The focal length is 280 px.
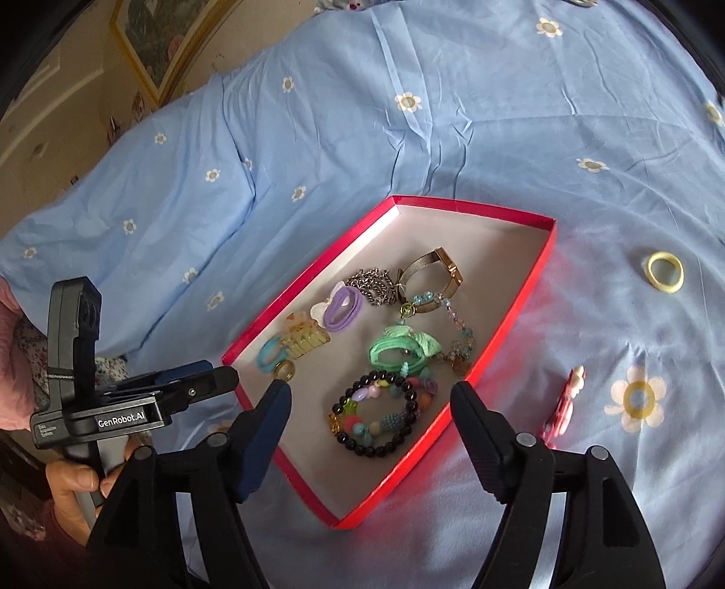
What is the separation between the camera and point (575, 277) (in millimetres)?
180

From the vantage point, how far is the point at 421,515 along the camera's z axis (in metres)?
0.121

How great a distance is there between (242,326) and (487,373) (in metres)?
0.273

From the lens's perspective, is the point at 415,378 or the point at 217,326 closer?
the point at 415,378

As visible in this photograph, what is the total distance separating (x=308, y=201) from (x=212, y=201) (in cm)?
36.0

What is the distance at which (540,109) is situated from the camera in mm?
291

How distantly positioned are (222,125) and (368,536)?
3.329 feet

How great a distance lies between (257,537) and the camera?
14.0 cm

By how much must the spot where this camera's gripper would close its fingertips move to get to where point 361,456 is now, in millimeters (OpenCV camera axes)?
(-5, 59, 38)

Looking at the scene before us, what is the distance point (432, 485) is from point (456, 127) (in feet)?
1.617

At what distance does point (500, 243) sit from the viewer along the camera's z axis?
0.241m

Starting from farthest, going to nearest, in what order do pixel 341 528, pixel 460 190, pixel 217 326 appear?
pixel 217 326, pixel 460 190, pixel 341 528

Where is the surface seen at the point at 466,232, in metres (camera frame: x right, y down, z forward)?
(0.104, -0.083, 0.273)

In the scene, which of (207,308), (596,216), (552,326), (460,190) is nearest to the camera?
(552,326)

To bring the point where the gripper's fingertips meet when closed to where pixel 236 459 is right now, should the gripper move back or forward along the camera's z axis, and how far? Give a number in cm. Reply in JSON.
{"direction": "back", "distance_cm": 6.3}

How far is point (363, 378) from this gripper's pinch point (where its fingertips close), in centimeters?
7.2

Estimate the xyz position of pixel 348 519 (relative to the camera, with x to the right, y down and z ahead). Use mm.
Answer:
(-11, 112, 119)

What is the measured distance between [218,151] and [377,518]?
94.9 centimetres

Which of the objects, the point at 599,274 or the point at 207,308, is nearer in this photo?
the point at 599,274

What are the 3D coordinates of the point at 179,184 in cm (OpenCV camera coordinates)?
(-57.1, -38.5, 63.7)

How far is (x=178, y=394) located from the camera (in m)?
0.135

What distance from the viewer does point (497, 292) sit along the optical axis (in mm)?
208

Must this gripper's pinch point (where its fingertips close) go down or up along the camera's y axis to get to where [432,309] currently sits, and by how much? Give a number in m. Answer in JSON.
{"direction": "up", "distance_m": 0.038}

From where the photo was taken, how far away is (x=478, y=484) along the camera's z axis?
0.121 m

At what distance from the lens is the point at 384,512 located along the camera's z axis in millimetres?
132

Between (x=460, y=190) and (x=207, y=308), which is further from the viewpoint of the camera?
(x=207, y=308)

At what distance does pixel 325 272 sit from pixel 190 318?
1.170 feet
